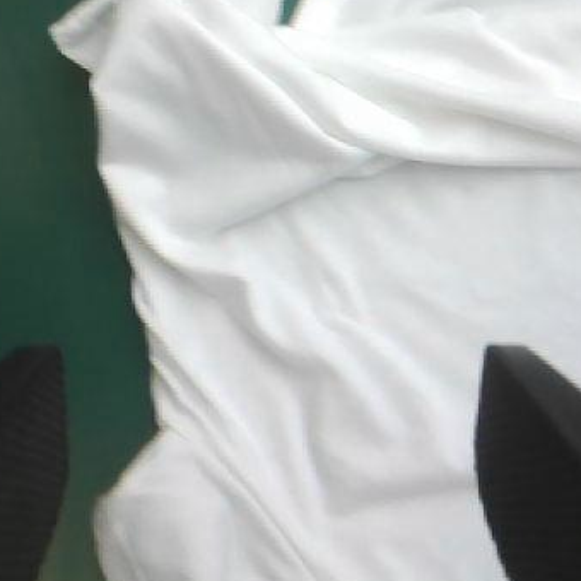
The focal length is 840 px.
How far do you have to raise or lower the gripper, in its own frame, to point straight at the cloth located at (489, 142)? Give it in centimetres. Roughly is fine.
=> Down by 6 centimetres.
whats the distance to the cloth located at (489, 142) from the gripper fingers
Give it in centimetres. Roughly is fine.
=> 32 centimetres.
